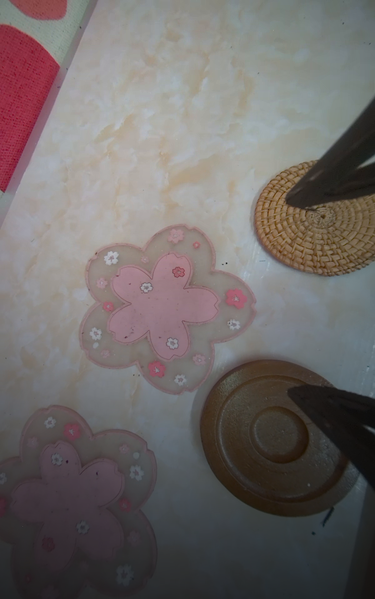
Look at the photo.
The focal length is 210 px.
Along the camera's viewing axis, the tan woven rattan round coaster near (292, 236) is 18.7 cm out.
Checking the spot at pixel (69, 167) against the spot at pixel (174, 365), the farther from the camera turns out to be the spot at pixel (69, 167).
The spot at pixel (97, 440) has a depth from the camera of 18.7 cm.
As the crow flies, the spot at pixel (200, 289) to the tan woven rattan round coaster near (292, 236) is 9.0 cm.
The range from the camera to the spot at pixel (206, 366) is 18.4 cm.
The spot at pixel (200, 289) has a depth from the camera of 19.4 cm.
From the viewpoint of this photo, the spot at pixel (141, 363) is 19.2 cm away.
